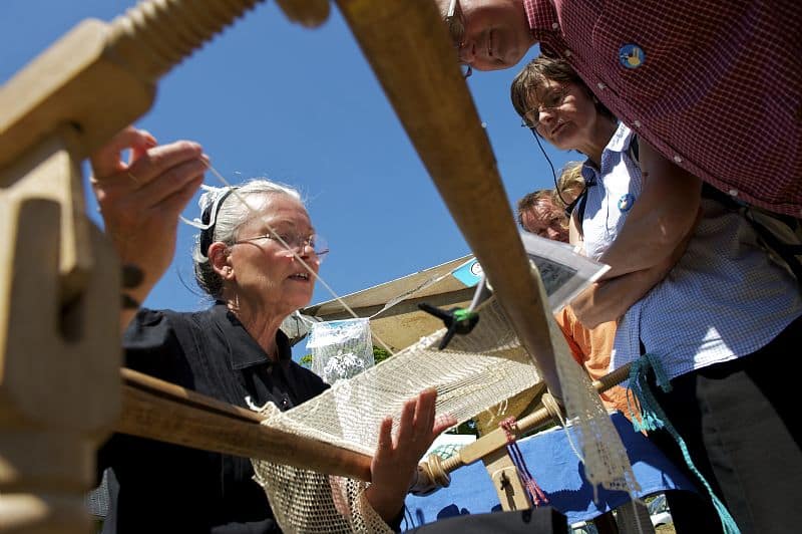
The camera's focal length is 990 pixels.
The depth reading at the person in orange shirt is 3.48 metres.
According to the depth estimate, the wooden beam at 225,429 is 1.71 metres from the camera.
